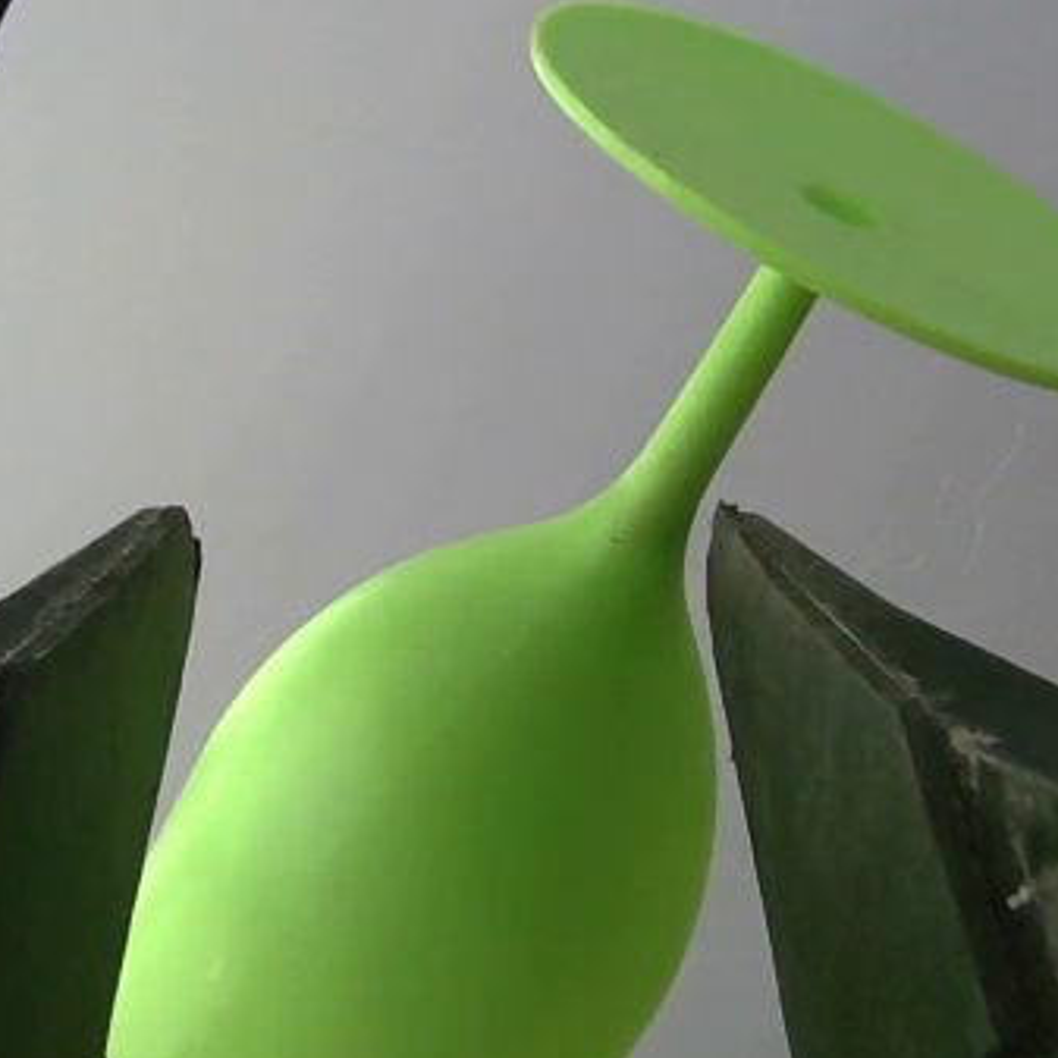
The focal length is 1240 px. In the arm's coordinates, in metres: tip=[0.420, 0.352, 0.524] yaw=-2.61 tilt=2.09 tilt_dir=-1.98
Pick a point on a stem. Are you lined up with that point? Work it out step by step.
Stem: pixel (660, 491)
Where the gripper would land if it went straight down: (554, 610)
Offset right in the image: about 0.019 m
Offset up in the image: about -0.002 m
Image right, in the arm's axes = (cos(yaw), sin(yaw)) = (cos(-2.61), sin(-2.61)) = (-0.862, -0.507)
Image up, in the arm's axes = (-sin(yaw), cos(yaw)) = (0.507, -0.862)
Move = offset right * image right + offset up * image up = 0.019 * (-0.862, -0.507) + (-0.002) * (0.507, -0.862) = (-0.017, -0.008) m
Goal = tip + move = (0.420, 0.352) + (-0.017, -0.008) = (0.403, 0.344) m
Length of the move = sqrt((-0.017)^2 + (-0.008)^2) = 0.019 m
Lined up (within 0.02 m)? 0.019 < 0.02, so yes
